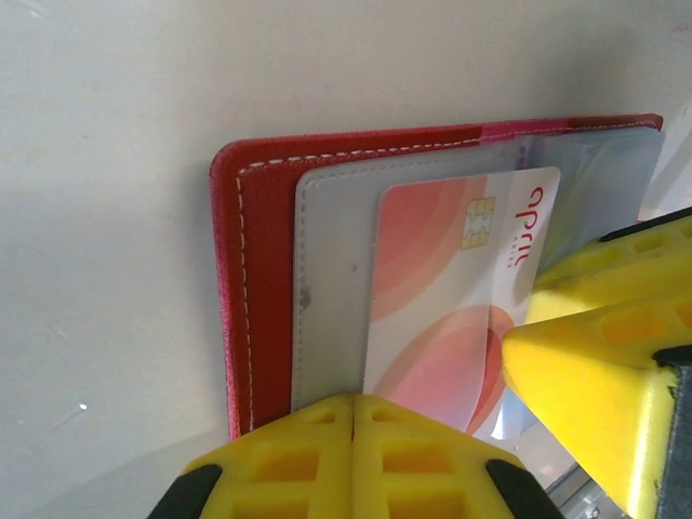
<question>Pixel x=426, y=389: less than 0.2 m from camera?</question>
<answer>yes</answer>
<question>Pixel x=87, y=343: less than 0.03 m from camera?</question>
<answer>no</answer>
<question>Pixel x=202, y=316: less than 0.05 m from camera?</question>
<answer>no</answer>
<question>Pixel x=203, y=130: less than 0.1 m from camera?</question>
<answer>yes</answer>
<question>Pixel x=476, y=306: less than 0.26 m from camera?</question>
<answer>yes</answer>
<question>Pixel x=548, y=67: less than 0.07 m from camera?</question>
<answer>no</answer>
